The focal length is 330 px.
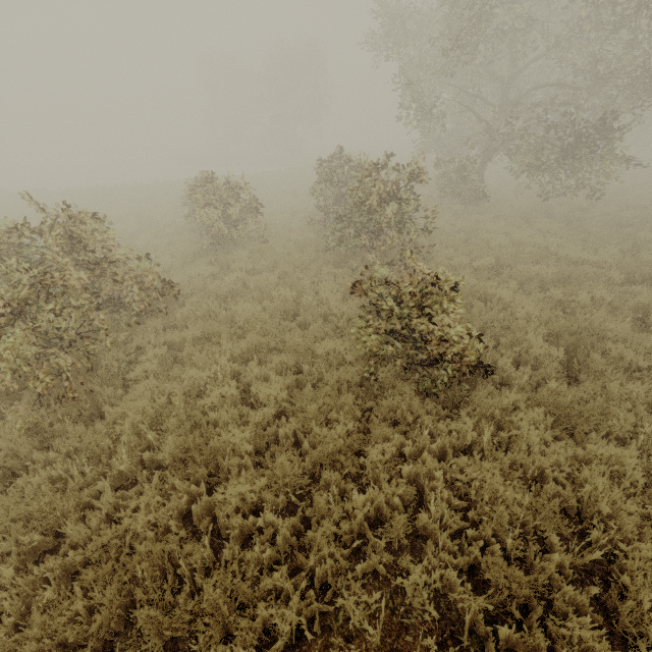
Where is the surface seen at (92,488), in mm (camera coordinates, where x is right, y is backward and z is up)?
(-2778, -3873, -1930)

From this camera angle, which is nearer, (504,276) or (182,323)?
(182,323)

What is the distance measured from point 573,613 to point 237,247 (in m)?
11.7

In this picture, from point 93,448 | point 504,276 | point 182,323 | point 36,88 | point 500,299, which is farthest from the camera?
point 36,88

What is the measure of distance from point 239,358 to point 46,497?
10.3ft

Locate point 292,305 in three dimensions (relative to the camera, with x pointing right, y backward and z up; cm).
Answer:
(-79, -781, 50)

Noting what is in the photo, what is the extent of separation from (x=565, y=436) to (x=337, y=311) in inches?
171

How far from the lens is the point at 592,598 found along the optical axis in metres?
3.16

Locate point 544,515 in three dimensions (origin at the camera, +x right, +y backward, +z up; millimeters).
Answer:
(2389, -3564, -2077)

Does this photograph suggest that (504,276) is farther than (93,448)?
Yes

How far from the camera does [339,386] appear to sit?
538 centimetres

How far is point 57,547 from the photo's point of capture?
3660mm

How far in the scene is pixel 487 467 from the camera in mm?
3791

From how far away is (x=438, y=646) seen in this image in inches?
114

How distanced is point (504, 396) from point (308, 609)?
3.77 metres

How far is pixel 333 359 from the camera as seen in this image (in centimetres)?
588

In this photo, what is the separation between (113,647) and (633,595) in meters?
4.62

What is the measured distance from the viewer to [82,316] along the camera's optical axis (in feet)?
17.4

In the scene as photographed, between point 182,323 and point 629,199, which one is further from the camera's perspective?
point 629,199

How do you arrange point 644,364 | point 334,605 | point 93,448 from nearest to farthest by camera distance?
point 334,605 → point 93,448 → point 644,364

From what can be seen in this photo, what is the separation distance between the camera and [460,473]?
421 cm

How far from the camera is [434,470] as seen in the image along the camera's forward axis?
3.93 metres
